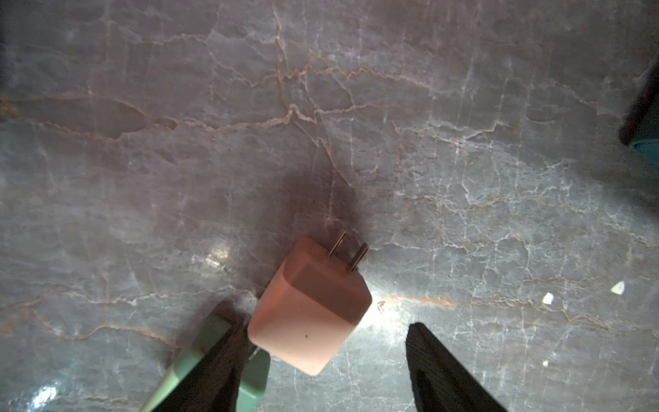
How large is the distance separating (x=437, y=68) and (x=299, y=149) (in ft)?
0.255

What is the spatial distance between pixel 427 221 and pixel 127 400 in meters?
0.190

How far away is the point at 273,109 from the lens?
111 millimetres

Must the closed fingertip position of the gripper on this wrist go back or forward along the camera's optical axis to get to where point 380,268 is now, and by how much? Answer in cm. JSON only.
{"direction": "forward", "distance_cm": 3.4}

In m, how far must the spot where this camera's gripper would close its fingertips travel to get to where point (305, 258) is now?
0.030

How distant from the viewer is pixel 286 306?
0.100m

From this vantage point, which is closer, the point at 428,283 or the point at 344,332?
the point at 344,332

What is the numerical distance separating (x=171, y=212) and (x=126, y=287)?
44 mm

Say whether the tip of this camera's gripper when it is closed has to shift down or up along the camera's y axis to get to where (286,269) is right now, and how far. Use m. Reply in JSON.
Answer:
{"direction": "up", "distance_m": 0.024}

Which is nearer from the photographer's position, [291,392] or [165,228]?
[165,228]

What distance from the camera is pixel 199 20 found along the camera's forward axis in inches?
4.02

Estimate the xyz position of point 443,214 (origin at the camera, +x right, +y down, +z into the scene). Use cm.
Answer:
(6.4, 0.5, 12.7)

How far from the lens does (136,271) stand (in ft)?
0.385

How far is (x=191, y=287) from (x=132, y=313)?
3.3 centimetres

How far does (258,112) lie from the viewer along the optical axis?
0.110 meters

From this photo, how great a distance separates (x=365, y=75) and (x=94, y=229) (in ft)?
0.489

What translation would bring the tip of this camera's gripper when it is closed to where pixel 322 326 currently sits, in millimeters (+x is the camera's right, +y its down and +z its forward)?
(-2, 1, 8)

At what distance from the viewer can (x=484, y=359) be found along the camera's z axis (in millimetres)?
145

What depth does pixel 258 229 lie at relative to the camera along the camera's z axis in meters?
0.119

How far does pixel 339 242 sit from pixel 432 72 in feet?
0.304

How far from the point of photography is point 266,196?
11.7cm

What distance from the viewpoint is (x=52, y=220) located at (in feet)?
0.360

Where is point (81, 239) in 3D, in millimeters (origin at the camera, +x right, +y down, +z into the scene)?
(-119, 16, 112)

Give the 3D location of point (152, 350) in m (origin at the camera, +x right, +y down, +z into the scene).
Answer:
(-0.094, 0.074, 0.125)

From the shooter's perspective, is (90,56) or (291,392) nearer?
(90,56)
